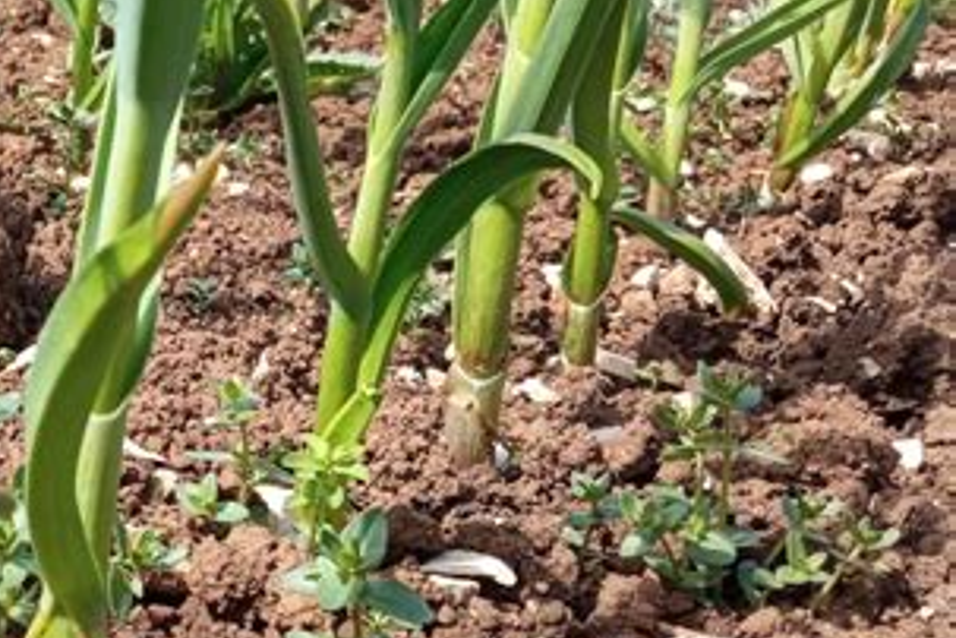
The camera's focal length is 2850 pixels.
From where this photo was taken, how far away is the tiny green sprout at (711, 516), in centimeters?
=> It's 82.2 cm away.
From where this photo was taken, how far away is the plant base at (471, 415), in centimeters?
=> It's 86.6 cm away.
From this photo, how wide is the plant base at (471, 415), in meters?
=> Roughly 0.016 m.
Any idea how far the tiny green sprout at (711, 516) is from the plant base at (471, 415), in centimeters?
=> Straight line: 8.3 cm.
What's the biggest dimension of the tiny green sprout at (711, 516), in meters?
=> 0.092 m.
